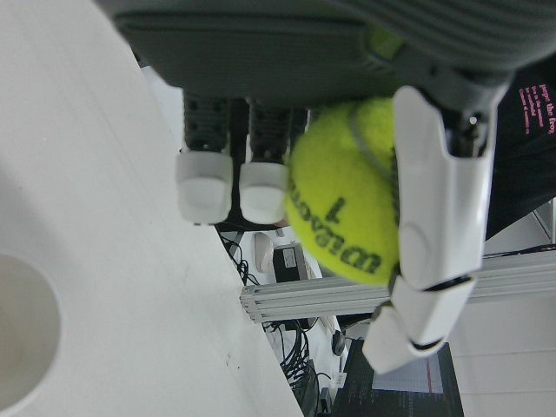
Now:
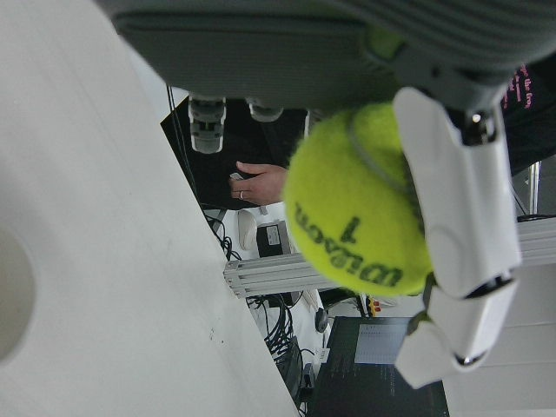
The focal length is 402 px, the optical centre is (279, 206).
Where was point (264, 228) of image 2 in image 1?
[280, 251]
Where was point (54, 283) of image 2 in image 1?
[76, 313]
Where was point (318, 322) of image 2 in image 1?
[335, 345]
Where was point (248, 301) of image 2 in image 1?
[264, 325]
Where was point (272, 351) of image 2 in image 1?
[288, 375]
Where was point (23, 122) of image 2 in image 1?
[51, 157]
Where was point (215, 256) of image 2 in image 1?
[232, 281]
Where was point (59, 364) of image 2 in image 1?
[79, 393]
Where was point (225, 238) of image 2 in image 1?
[242, 261]
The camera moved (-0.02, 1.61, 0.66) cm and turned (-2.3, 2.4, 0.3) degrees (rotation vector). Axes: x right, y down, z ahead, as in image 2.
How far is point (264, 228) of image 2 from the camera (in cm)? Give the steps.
Same point in image 1: (280, 251)
Lens distortion: small
With the camera's turn undone = (280, 251) rotated by (2.3, -2.4, -0.3) degrees = (263, 235)
Shift in y = 235 - 228 = 7 px, too small to triangulate
Depth ~ 111.2 cm
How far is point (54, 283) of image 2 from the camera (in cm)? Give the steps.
Same point in image 1: (76, 313)
Lens distortion: small
With the camera's turn undone = (76, 313) rotated by (2.3, -2.4, -0.3) degrees = (57, 299)
Shift in y = 299 - 283 = 16 px
Pixels from centre = 299 - 206 = 93 px
Depth = (focal length * move down - pixels from centre * move ahead) / shift = (402 * 1.61 - 93 * 0.66) / 16 = (647.22 - 61.38) / 16 = 585.84 / 16 = 36.6 cm
